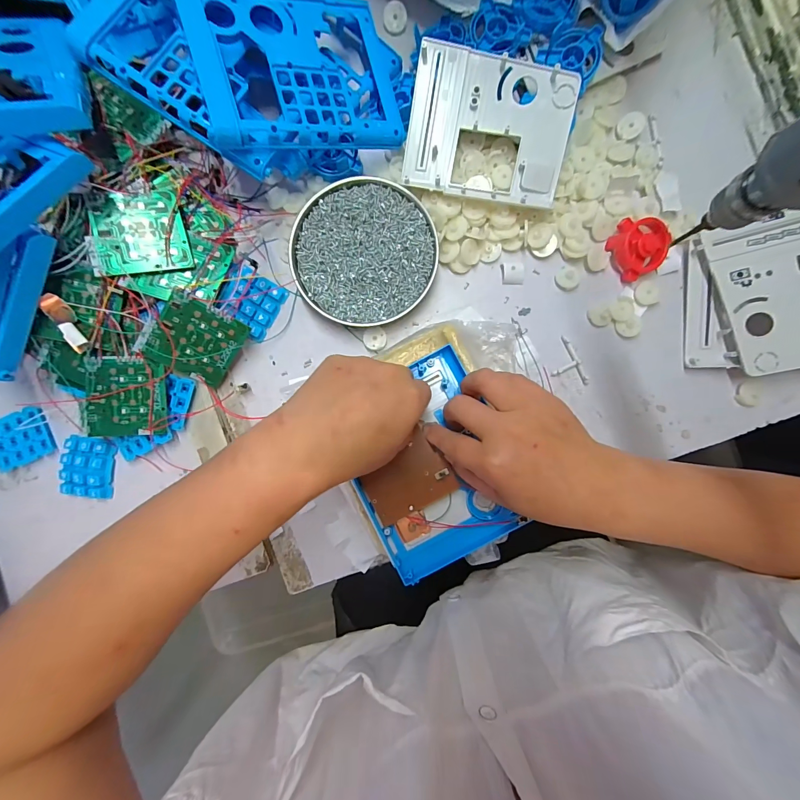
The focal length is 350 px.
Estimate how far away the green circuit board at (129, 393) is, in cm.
32.5
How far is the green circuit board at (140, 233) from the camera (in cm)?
30.7
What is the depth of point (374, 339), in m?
0.347
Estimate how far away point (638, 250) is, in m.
0.321
